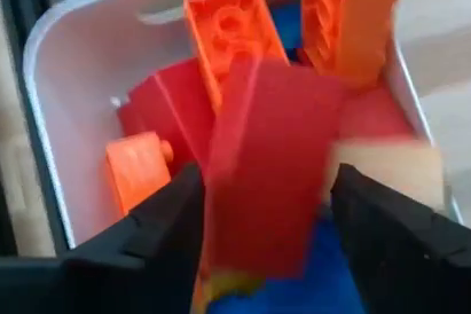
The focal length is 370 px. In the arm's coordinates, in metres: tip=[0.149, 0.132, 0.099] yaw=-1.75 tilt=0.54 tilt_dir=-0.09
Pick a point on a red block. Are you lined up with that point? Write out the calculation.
Red block: pixel (276, 126)
Spot straight below the gripper: (266, 184)
Error right in the picture ≈ 0.002 m
Error up in the picture ≈ 0.015 m
Picture right, in the arm's axes = (cos(yaw), sin(yaw)) = (cos(-1.75), sin(-1.75)) = (-0.178, -0.984)
Picture up, in the arm's axes = (-sin(yaw), cos(yaw)) = (0.984, -0.178)
Move = error right × picture right + error up × picture up = 0.002 × (-0.178, -0.984) + 0.015 × (0.984, -0.178) = (0.014, -0.005) m
Target = tip + move = (0.149, 0.132) + (0.014, -0.005) = (0.163, 0.127) m
Distance to move = √(0.014² + (-0.005)²) = 0.015 m
Lined up (within 0.02 m)? 0.015 < 0.02, so yes
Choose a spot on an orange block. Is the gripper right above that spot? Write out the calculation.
Orange block: pixel (233, 30)
Spot straight below the gripper: (266, 184)
Error right in the picture ≈ -0.011 m
Error up in the picture ≈ 0.061 m
Picture right, in the arm's axes = (cos(yaw), sin(yaw)) = (cos(-1.75), sin(-1.75)) = (-0.178, -0.984)
Picture up, in the arm's axes = (-sin(yaw), cos(yaw)) = (0.984, -0.178)
Move = error right × picture right + error up × picture up = -0.011 × (-0.178, -0.984) + 0.061 × (0.984, -0.178) = (0.062, 0.000) m
Target = tip + move = (0.149, 0.132) + (0.062, 0.000) = (0.211, 0.132) m
Distance to move = √(0.062² + 0.000²) = 0.062 m
Lined up (within 0.02 m)? 0.062 ≥ 0.02, so no
